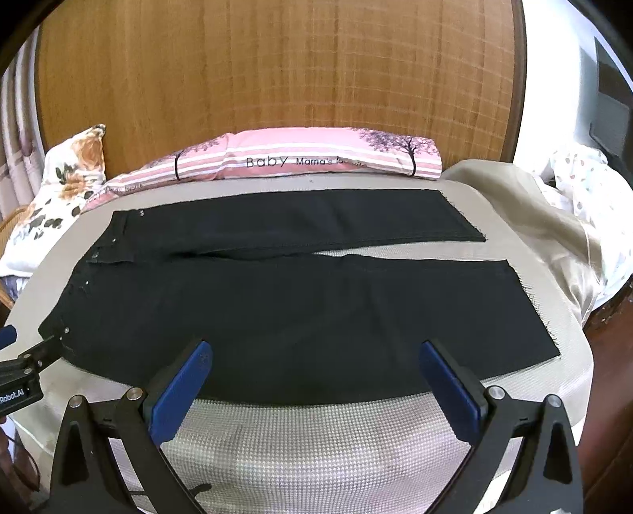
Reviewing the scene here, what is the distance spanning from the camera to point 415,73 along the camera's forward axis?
0.518 meters

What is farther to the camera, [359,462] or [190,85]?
[190,85]

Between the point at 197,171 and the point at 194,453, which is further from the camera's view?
the point at 197,171

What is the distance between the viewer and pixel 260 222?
1.318ft

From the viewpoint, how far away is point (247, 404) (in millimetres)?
183

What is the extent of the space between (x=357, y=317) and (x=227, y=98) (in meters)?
0.691

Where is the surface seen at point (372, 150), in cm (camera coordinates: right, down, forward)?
(13.3, -25.4, 53.6)

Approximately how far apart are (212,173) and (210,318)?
1.362 feet

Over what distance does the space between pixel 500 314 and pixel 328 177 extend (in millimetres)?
448

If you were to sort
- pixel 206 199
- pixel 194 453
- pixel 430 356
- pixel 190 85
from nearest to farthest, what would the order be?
pixel 430 356
pixel 194 453
pixel 206 199
pixel 190 85

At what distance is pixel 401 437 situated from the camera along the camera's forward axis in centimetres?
15.3

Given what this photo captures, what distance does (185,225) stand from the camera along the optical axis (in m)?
0.395

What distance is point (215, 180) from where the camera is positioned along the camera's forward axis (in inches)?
21.81

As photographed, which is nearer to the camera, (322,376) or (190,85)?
(322,376)

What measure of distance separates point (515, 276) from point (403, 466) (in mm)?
342

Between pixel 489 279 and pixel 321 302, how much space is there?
257mm

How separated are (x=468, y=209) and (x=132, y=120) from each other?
1024 mm

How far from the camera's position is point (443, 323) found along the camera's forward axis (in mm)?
252

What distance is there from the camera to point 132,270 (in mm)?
305

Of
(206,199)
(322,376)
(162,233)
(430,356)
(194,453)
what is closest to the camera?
(430,356)

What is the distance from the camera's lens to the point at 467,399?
0.203ft

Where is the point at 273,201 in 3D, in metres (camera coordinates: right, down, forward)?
(-0.082, -0.108, 0.461)

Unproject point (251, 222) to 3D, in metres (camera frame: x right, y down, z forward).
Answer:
(-0.110, -0.059, 0.403)
